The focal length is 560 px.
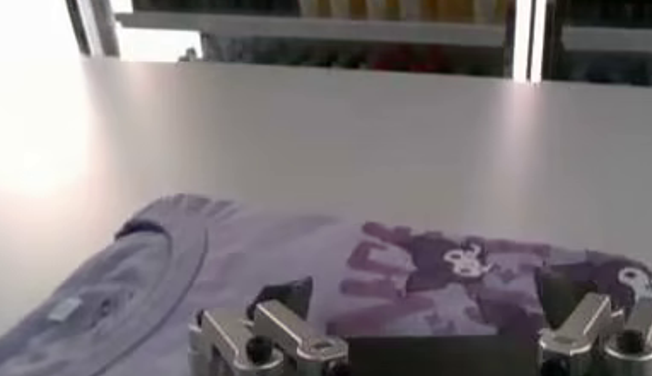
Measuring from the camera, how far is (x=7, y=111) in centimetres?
57.0

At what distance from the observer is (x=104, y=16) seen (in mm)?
2069

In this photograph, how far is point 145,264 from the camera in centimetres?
32.1

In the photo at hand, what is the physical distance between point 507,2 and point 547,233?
66.3 cm

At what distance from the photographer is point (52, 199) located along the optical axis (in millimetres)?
410

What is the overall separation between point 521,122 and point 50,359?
0.35 metres

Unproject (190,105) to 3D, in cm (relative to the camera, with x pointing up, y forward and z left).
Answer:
(7.8, 54.2, 12.4)

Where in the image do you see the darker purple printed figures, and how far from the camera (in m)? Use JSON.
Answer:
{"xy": [449, 270], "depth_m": 0.284}

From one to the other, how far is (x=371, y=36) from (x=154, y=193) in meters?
0.77

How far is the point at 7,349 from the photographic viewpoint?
0.909ft

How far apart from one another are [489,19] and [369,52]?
14.83 inches

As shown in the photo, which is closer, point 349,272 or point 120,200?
point 349,272

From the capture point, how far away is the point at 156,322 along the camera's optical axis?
0.910ft

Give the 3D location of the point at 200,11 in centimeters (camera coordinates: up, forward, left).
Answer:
(37.7, 122.6, 26.2)

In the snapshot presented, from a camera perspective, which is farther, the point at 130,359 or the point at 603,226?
the point at 603,226

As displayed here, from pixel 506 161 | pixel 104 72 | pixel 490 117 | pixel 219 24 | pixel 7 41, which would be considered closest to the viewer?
pixel 506 161

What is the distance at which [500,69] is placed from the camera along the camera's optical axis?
3.925 ft

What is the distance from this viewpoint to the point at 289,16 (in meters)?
1.15
